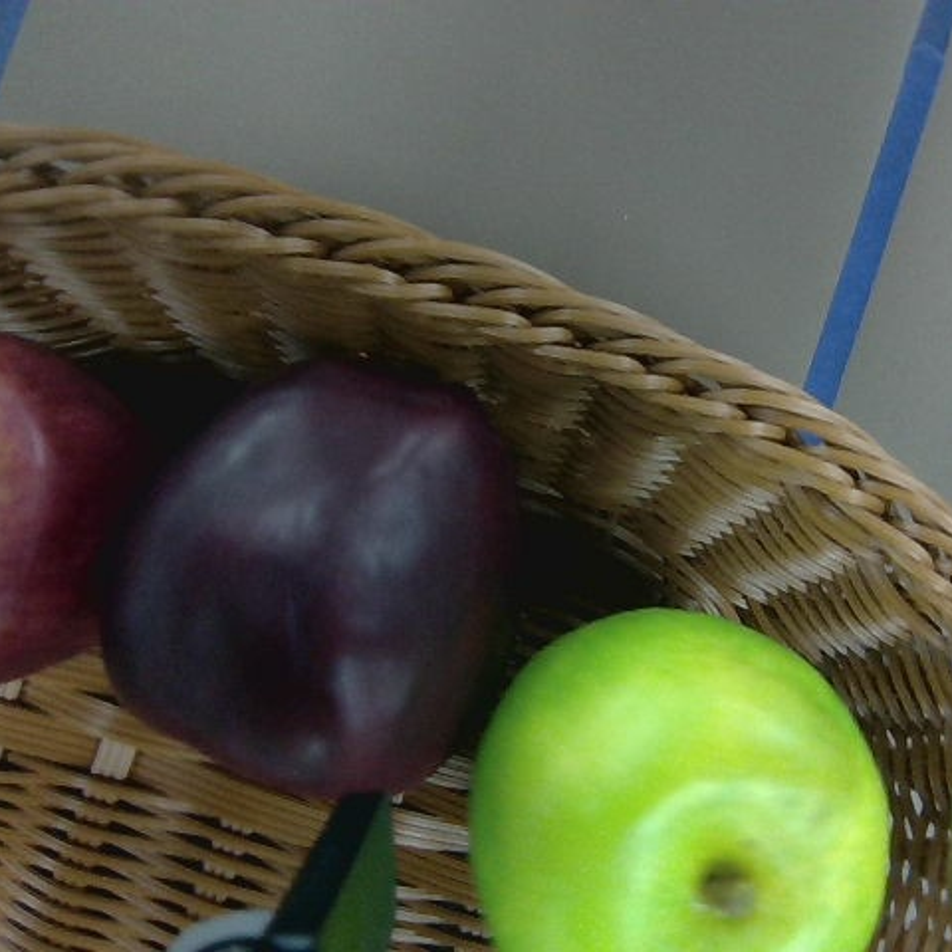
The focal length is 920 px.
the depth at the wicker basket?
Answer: Approx. 181 millimetres
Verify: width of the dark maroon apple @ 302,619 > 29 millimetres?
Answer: Yes
